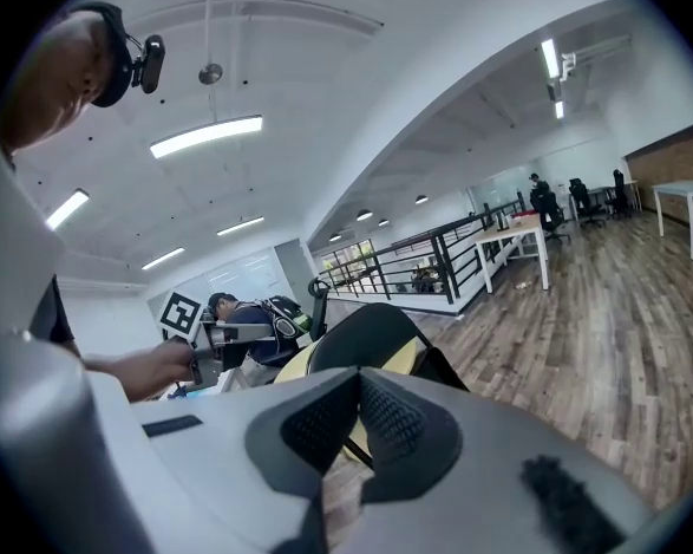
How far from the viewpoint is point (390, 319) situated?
1.906 feet

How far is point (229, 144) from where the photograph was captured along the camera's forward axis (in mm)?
2348

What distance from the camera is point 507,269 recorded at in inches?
87.47

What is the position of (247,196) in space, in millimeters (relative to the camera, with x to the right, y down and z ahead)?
(-2641, -2104, 4207)

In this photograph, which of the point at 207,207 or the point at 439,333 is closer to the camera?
the point at 439,333

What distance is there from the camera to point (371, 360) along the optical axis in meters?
0.484

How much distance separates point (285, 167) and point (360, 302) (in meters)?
3.541

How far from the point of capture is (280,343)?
123.5 cm

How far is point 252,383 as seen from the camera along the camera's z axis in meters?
1.081

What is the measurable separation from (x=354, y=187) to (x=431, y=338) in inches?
98.36

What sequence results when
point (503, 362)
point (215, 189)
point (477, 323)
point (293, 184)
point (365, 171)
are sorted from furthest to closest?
point (293, 184) > point (215, 189) > point (365, 171) > point (477, 323) > point (503, 362)

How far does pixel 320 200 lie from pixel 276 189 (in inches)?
62.74

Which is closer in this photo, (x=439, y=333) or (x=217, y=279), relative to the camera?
(x=439, y=333)

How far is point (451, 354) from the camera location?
1.281 metres

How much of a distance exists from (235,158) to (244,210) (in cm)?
214.1

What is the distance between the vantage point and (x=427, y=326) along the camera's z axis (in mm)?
1882

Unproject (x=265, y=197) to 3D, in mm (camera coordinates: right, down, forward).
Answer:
(-2327, -2224, 4623)

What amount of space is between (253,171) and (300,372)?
4.224 m

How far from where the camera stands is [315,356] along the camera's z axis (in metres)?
0.414

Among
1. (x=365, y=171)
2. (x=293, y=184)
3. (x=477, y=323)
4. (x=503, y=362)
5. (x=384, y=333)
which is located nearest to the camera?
(x=384, y=333)

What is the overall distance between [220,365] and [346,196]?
3.251m

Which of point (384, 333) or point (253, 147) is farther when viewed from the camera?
point (253, 147)

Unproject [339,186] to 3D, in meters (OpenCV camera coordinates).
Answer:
(-0.144, -1.607, 2.954)
